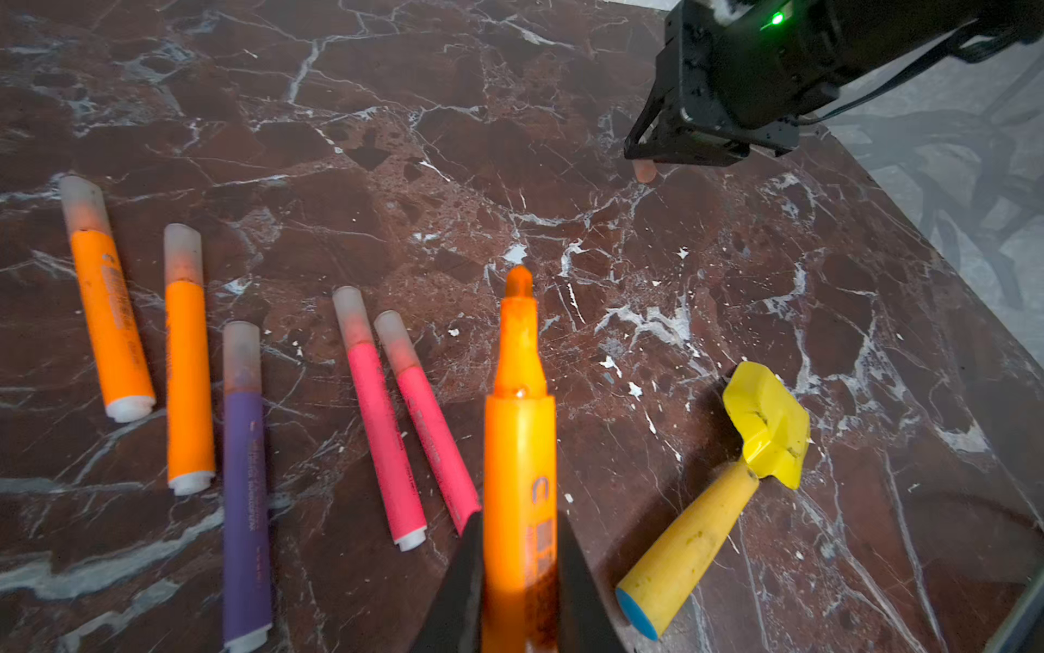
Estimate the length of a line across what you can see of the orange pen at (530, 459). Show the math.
Physical size ~ 1.4 cm
Endpoints: (484, 459), (556, 459)
Size in the image = 556 - 484 = 72 px
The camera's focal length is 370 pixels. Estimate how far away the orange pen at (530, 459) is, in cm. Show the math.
Depth = focal length * physical size / size in the image = 370 * 1.4 / 72 = 7.2 cm
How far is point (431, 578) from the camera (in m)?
0.174
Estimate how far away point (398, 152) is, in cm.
28.5
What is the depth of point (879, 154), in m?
0.551
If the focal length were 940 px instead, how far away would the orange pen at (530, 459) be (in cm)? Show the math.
Depth = focal length * physical size / size in the image = 940 * 1.4 / 72 = 18.3 cm
